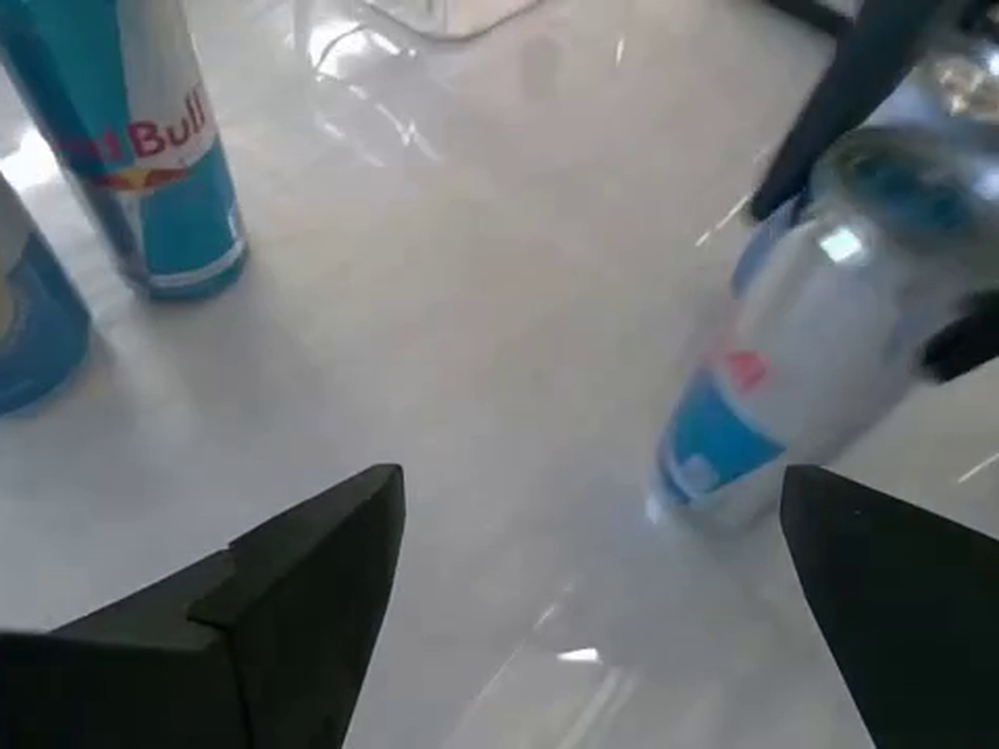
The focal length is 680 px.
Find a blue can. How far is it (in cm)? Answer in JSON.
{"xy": [94, 53], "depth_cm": 18.4}
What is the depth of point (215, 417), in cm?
25.1
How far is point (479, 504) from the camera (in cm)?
24.8
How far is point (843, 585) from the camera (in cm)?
8.9
